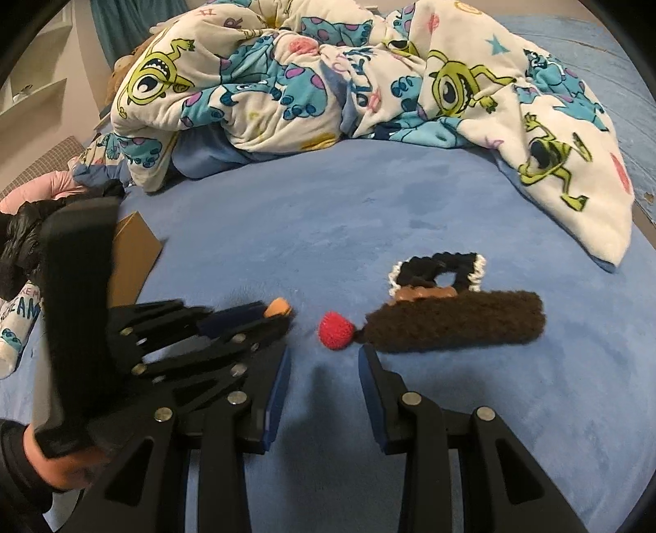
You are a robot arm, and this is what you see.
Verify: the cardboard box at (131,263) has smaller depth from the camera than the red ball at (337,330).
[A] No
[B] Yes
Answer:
[A]
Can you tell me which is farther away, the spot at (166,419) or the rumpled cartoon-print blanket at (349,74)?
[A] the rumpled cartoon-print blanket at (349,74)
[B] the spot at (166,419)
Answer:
[A]
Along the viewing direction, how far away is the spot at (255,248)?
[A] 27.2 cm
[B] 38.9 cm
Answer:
[A]
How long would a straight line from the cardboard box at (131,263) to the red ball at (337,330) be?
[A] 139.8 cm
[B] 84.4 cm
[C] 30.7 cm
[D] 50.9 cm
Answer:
[C]
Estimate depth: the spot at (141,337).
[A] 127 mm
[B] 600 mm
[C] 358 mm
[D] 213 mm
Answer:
[A]
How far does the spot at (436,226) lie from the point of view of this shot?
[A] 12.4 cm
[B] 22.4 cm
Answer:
[B]
